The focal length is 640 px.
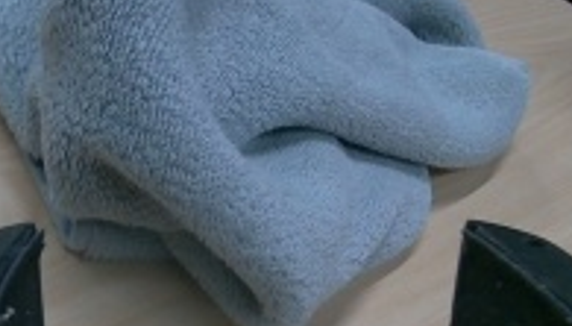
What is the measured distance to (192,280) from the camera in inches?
7.84

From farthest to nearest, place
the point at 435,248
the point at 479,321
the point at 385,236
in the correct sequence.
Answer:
the point at 435,248
the point at 385,236
the point at 479,321

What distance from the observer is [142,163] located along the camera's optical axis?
146 mm

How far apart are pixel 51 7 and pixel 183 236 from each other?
0.237ft

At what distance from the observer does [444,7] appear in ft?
1.052

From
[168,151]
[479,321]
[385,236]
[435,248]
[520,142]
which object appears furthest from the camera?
[520,142]

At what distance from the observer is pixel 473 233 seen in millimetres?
100

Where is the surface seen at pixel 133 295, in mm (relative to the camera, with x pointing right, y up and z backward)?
(-46, -40, -184)

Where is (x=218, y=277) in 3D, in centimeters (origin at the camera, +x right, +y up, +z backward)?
(-1.9, -3.2, -17.7)

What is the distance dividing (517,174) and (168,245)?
22.5 cm

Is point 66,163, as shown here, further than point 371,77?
No

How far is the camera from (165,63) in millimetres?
149

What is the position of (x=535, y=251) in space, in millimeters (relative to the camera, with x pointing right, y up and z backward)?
(34, -13, -94)

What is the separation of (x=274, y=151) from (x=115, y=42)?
64 millimetres

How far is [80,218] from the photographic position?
16.9 cm

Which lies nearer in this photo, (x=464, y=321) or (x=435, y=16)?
(x=464, y=321)

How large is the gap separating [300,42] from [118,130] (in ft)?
0.237

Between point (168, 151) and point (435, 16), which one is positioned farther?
point (435, 16)

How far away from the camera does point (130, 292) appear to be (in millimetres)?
184

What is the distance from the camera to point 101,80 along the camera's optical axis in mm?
145

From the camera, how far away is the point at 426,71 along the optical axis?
0.290m

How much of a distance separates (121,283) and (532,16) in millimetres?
514

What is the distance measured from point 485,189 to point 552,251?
0.235m
